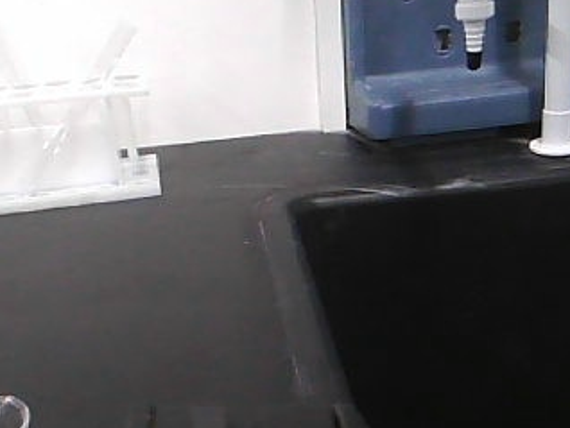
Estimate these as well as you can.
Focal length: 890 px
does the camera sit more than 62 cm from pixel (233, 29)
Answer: Yes
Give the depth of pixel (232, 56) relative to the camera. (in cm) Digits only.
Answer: 89.3
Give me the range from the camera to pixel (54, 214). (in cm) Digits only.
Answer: 74.2
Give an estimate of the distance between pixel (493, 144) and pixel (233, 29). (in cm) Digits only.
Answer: 27.5
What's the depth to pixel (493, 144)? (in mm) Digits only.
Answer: 824
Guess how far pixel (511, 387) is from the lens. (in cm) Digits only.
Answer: 79.8
